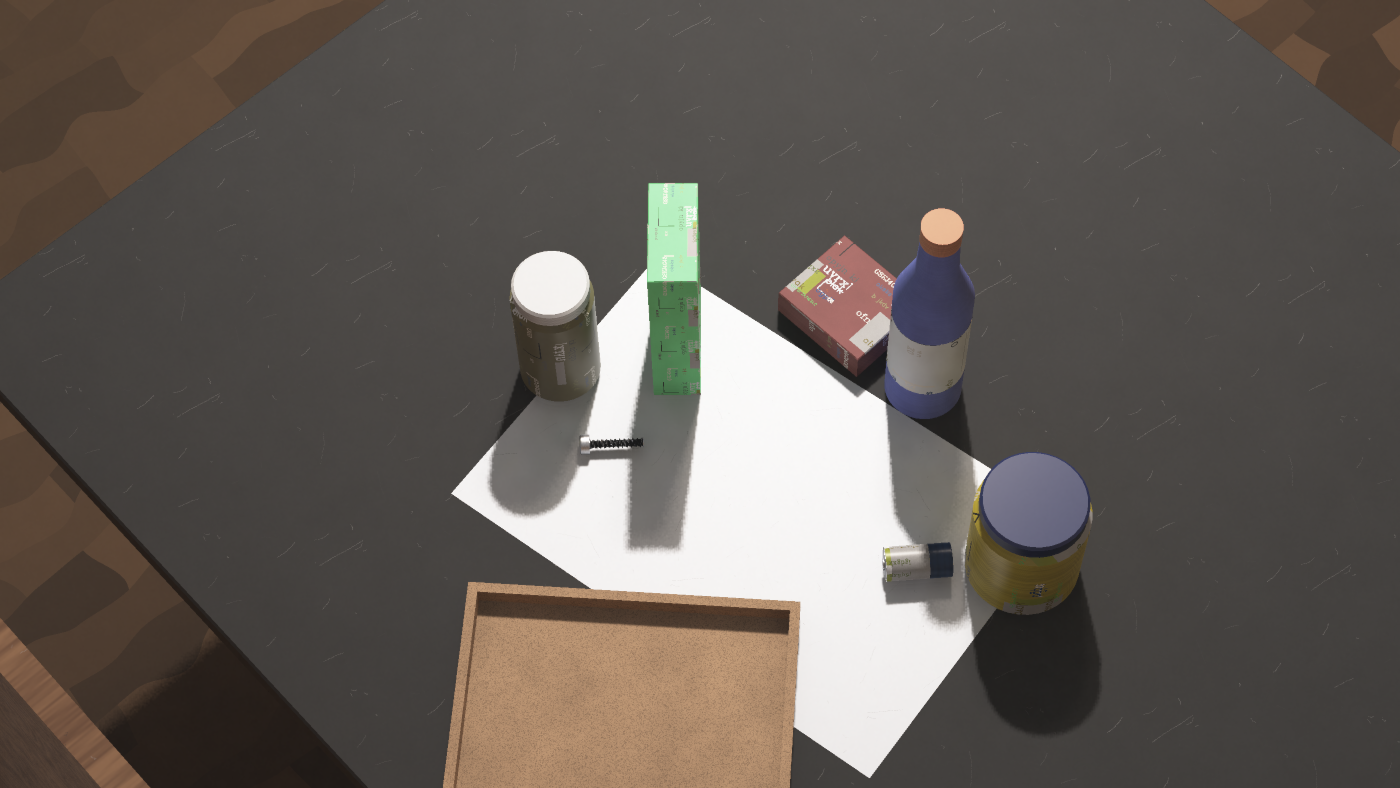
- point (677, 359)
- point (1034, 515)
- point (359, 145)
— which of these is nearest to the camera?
point (1034, 515)

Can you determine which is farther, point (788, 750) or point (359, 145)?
point (359, 145)

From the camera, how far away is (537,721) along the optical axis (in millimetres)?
1949

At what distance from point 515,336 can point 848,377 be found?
0.864 feet

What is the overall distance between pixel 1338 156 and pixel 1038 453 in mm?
440

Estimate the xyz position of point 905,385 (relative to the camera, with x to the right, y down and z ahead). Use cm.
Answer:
(15.6, -0.6, 203.1)

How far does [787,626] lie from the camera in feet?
6.50

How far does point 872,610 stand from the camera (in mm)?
1991

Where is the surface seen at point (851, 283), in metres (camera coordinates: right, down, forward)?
(0.118, -0.086, 2.094)

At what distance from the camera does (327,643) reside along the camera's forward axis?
78.15 inches

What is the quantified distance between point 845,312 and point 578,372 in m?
0.21

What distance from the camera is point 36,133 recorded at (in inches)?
116.28

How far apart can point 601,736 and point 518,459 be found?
23.8 cm

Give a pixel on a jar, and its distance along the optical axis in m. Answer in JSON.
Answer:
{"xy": [555, 326], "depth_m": 1.978}

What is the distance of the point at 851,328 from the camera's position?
2.08 meters

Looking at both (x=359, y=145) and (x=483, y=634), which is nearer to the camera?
(x=483, y=634)

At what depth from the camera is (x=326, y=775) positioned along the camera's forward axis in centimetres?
259.1

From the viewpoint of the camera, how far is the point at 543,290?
1.97m
